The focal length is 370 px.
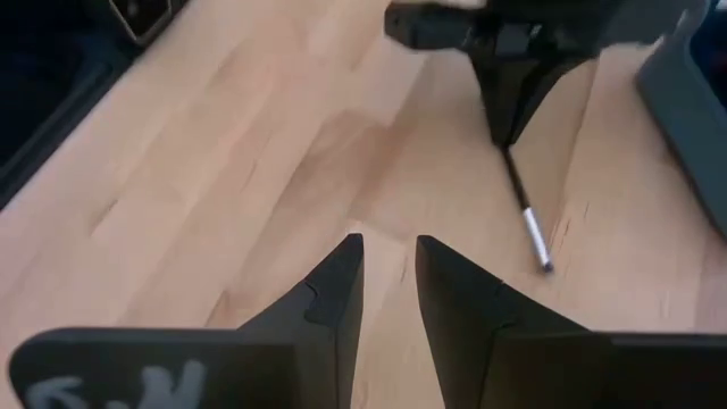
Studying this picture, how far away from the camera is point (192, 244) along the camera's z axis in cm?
23.2

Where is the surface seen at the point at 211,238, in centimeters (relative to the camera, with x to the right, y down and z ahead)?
(-9.5, 2.0, 23.5)

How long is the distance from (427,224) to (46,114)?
0.272 meters

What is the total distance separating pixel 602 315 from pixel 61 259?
34.6 cm

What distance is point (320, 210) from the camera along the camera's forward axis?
24.8cm

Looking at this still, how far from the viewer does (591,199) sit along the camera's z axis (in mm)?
273

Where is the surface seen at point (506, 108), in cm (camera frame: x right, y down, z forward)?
(10.4, -7.0, 26.0)

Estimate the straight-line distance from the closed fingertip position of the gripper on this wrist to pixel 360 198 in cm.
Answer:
14.7

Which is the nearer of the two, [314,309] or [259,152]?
[314,309]

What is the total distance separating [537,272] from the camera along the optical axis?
24.9 cm

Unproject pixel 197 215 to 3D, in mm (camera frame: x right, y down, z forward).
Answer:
(-106, 5, 238)

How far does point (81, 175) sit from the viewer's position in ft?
0.785

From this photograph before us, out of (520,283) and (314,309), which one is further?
(520,283)

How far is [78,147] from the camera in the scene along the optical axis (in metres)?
0.245

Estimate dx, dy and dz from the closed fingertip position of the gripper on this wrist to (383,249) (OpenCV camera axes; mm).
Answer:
(5, 9, 134)

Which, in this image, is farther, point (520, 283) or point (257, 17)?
point (257, 17)

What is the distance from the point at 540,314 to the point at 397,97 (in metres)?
0.246

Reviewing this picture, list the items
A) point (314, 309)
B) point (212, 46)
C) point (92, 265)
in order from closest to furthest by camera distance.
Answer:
point (314, 309) → point (92, 265) → point (212, 46)

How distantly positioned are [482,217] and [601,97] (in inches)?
6.34

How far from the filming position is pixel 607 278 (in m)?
0.253

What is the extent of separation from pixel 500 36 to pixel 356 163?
0.122 metres

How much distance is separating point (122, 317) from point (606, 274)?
314 mm

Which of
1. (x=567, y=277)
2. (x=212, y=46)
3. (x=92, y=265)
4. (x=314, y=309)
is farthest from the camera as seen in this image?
(x=212, y=46)

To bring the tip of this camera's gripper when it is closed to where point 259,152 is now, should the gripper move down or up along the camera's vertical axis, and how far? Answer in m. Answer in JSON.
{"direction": "up", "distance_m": 0.057}

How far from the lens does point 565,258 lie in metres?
0.255

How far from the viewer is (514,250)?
253 millimetres

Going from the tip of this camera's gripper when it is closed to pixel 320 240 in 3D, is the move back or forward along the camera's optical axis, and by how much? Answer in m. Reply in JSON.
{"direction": "forward", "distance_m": 0.132}
